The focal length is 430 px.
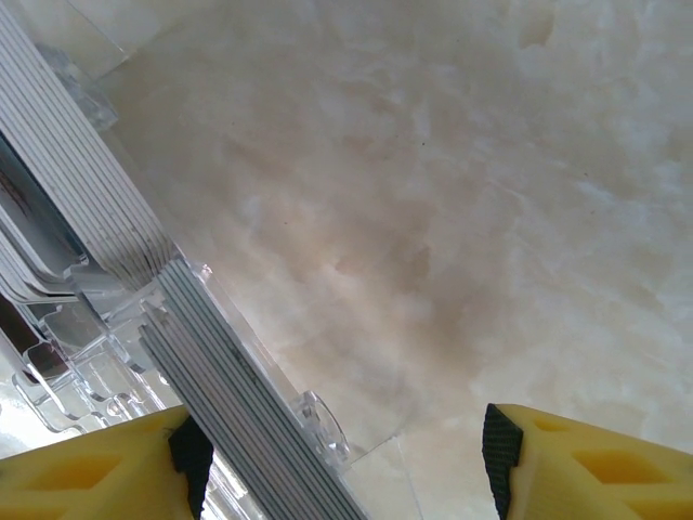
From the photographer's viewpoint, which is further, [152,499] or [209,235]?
[209,235]

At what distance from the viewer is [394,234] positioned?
184 millimetres

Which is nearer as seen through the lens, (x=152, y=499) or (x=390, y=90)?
(x=152, y=499)

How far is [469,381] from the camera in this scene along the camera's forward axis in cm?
18.8

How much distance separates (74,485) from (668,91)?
245 mm

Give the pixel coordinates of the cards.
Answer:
[233, 369]

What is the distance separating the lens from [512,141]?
0.18 metres

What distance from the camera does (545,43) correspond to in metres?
0.18

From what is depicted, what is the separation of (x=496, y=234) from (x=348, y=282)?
0.07 metres

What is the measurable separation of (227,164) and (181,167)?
0.065 feet

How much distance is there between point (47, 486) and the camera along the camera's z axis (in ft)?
0.21

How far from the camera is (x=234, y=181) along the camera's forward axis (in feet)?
0.59

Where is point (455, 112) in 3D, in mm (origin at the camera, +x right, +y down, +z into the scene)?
(47, -65, 182)

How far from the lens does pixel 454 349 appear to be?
0.19 meters

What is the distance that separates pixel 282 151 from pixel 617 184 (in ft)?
0.48

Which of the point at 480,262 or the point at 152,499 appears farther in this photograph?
the point at 480,262

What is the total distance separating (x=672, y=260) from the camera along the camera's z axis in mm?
188

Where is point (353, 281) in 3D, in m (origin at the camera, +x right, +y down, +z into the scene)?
(0.003, 0.007, 0.184)

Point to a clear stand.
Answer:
[65, 369]
